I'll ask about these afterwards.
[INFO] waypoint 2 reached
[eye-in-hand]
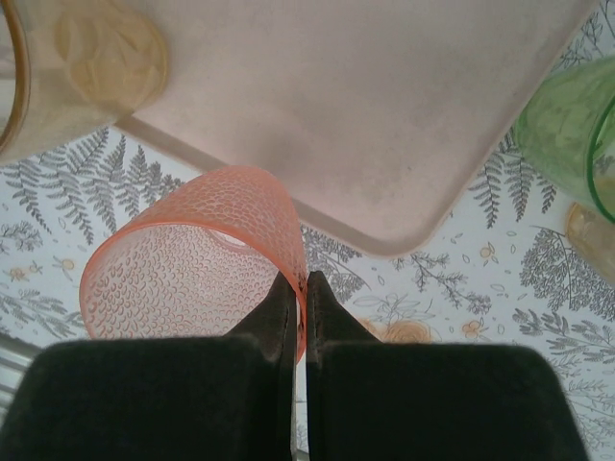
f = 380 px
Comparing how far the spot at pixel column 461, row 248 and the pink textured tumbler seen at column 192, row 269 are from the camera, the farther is the spot at pixel column 461, row 248.
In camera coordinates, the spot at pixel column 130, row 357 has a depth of 3.5 cm.
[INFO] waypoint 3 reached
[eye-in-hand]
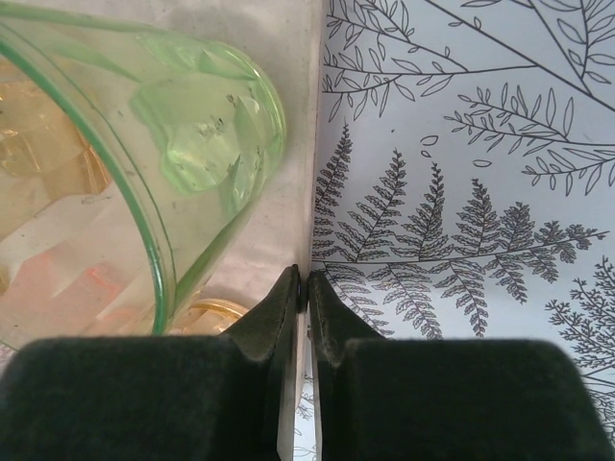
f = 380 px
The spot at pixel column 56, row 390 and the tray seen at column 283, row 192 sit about 10.8 cm from each other.
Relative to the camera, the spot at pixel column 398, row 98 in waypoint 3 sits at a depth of 11.2 cm.
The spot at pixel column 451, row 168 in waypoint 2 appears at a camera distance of 24.5 cm.
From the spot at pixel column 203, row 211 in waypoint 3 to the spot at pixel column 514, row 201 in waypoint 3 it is 9.1 cm.
